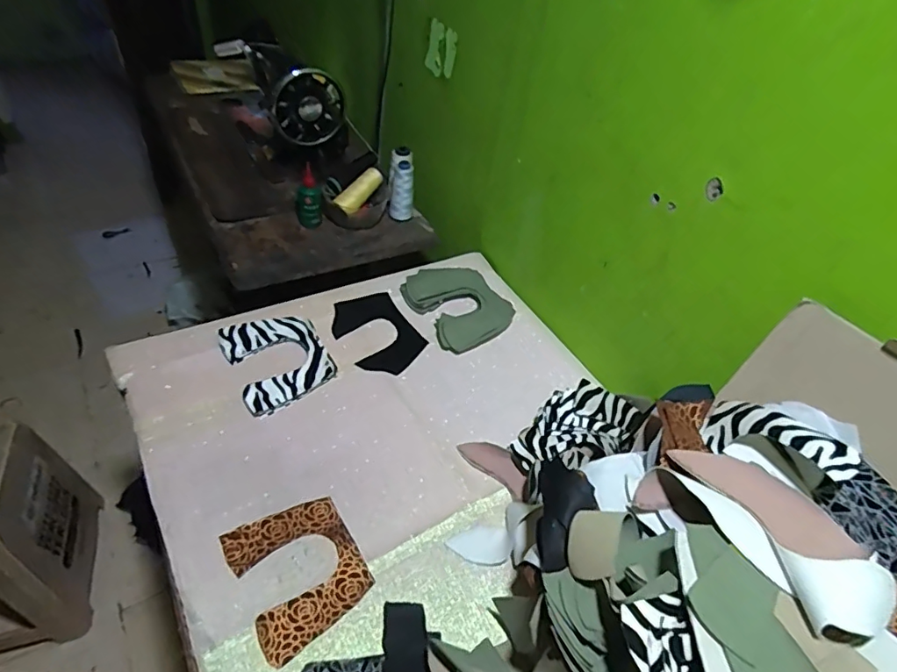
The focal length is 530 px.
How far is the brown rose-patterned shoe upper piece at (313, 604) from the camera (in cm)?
57.5
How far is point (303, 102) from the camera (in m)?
0.948
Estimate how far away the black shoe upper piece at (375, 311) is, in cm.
82.6
